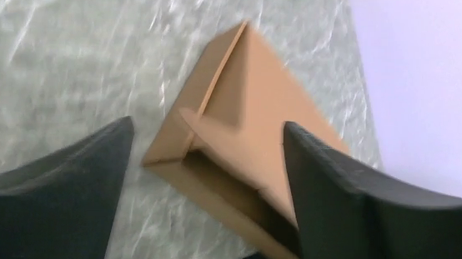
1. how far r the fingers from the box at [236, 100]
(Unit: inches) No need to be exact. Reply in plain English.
The box at [236, 100] sits 6 in from the gripper's fingertips.
